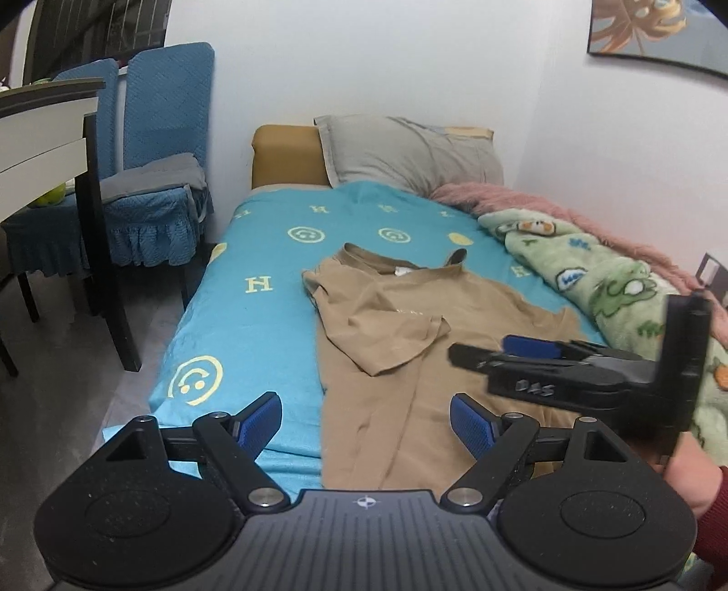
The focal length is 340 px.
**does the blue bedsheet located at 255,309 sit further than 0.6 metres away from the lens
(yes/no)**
no

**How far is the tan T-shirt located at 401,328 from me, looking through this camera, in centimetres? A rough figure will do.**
43 centimetres

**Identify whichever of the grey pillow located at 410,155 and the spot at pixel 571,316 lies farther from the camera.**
the grey pillow located at 410,155

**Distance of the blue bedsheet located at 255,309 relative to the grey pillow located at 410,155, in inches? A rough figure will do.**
31 inches

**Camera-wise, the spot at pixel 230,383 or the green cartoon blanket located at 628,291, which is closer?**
the spot at pixel 230,383

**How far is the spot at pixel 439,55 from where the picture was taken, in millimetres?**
962 millimetres

